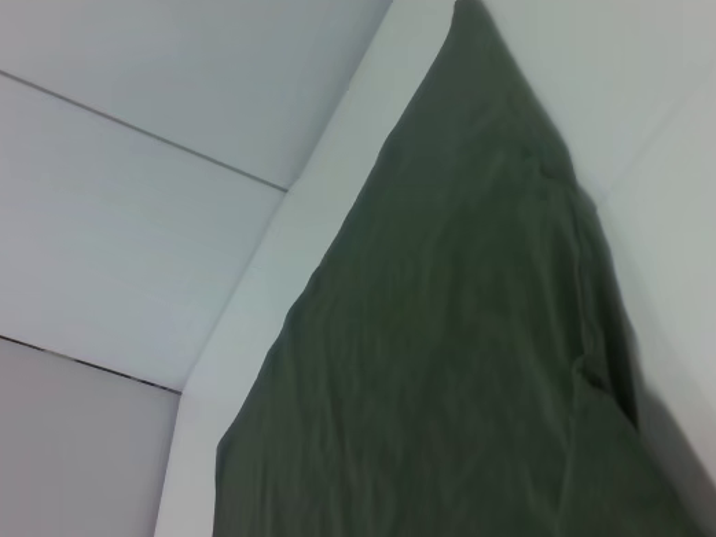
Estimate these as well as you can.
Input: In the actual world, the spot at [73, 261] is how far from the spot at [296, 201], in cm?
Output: 32.9cm
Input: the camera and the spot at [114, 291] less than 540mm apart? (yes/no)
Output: no
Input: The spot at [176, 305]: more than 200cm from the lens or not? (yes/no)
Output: no
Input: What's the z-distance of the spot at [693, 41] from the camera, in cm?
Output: 36.1cm
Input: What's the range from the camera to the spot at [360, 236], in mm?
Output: 698mm
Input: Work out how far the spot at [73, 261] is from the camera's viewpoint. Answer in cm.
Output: 110.8cm
